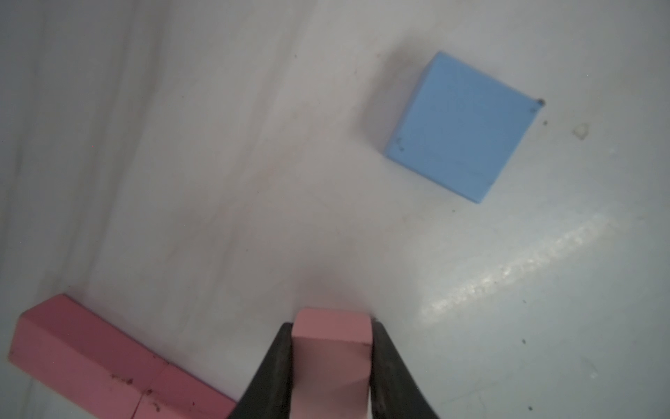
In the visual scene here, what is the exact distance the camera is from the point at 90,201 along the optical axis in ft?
0.322

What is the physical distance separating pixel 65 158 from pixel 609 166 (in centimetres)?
19.7

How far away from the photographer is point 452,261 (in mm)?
86

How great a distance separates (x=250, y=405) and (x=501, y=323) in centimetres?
9.0

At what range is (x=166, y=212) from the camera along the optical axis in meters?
0.095

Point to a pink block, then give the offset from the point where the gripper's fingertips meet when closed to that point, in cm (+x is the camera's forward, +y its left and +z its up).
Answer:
[332, 355], offset (-1.2, 0.0, 0.0)

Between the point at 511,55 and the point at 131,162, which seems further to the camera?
the point at 131,162

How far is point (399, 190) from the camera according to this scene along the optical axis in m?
0.083

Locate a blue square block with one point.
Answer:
[460, 126]

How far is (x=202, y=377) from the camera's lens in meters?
0.113

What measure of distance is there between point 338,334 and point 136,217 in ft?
0.305

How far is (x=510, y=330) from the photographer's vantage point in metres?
0.090

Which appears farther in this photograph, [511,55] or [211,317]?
[211,317]

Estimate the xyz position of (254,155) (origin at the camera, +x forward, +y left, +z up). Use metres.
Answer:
(0.086, 0.028, 0.017)

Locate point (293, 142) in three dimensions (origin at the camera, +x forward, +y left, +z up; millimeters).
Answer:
(83, 14, 20)

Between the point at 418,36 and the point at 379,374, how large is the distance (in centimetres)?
10.0

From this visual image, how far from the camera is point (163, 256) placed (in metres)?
0.100

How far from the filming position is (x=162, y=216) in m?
0.096

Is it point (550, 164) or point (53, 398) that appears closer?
point (550, 164)
